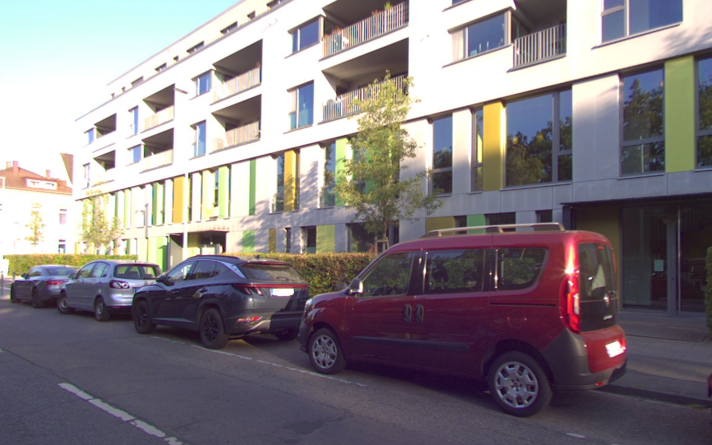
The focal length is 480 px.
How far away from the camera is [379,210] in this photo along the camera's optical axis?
1622 cm

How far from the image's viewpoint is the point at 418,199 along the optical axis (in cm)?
1819

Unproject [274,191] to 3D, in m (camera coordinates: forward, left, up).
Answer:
(24.52, 4.13, 1.54)

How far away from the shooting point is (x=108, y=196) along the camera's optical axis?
111ft

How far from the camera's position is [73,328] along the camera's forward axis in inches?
380

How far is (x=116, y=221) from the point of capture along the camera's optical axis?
3765 centimetres

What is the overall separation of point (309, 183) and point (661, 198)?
14204mm

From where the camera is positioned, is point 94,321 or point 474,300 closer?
point 474,300

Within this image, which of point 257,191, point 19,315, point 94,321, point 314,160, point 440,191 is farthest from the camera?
point 257,191

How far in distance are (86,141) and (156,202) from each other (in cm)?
1513

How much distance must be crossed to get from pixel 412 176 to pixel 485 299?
11143 millimetres

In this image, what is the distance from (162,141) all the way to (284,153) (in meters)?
16.6

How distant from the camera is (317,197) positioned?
22144 millimetres

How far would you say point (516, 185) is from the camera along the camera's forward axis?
51.1ft

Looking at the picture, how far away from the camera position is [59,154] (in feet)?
219

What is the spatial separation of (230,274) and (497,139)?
11.0 metres

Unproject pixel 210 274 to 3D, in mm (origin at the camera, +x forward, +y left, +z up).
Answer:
(8593, 2599, -903)

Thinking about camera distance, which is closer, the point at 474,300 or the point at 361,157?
the point at 474,300

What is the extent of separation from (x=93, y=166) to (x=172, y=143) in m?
10.6

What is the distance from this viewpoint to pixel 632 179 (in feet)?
43.5

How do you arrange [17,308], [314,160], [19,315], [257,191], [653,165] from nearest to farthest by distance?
[19,315] → [653,165] → [17,308] → [314,160] → [257,191]

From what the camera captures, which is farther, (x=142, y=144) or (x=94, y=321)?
(x=142, y=144)

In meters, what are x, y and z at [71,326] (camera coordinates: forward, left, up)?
(10.11, 5.98, -2.12)
